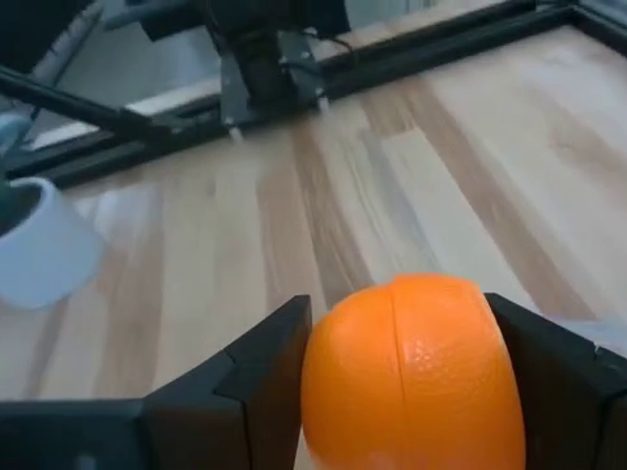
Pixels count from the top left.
From the camera, how far is the surface at [413, 311] (inches)? Round it. Leave out the unit.
3
Do you think the surface at [278, 98] or the surface at [443, 203] is closer to the camera?
surface at [443, 203]
How far does the camera sit from the surface at [396, 324] (inches)? Round it. Leave out the unit.
3
Where along the depth axis is the surface at [180, 150], counting from the camera (inches)? Round it. Leave out the unit.
21
What distance is the surface at [621, 200] from the camera at (inches)? Round it. Leave out the unit.
12
